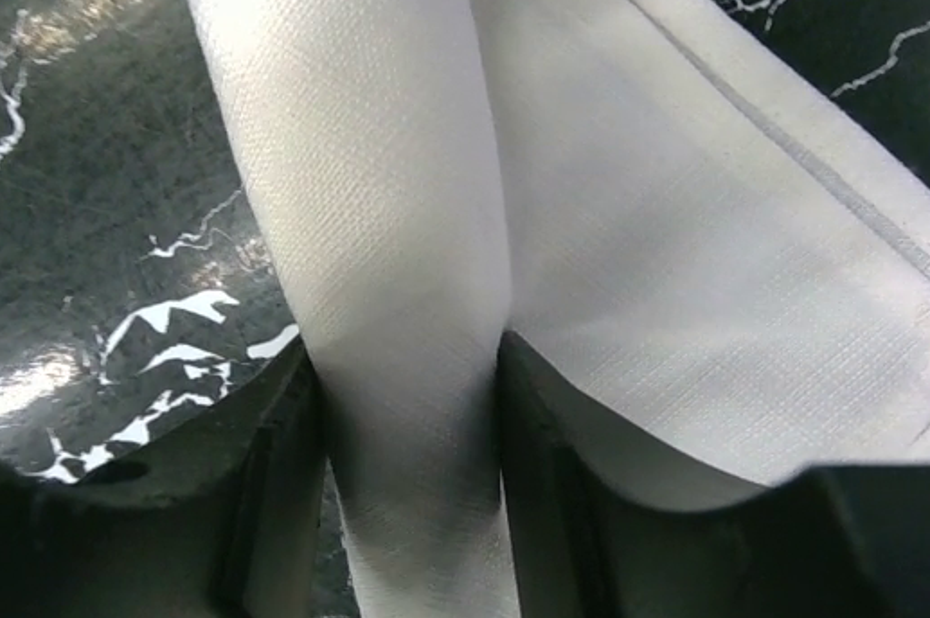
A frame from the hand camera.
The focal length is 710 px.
**Question:** my fingertips and the cream fabric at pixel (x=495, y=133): how far apart? I need it in centimetres.
**Answer:** Close to 4.8 cm.

